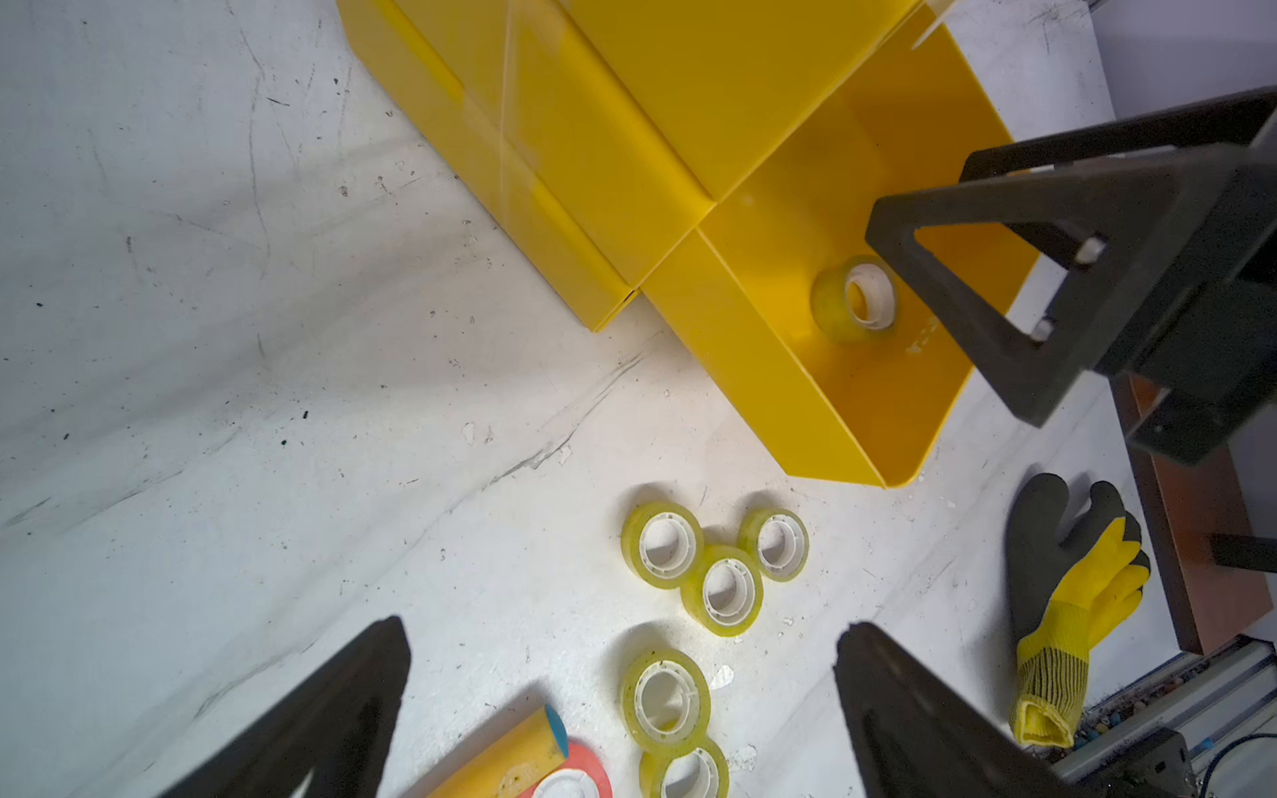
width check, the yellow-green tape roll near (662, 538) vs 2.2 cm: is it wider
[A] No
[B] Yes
[B]

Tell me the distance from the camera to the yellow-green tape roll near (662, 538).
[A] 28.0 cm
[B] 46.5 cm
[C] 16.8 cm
[A]

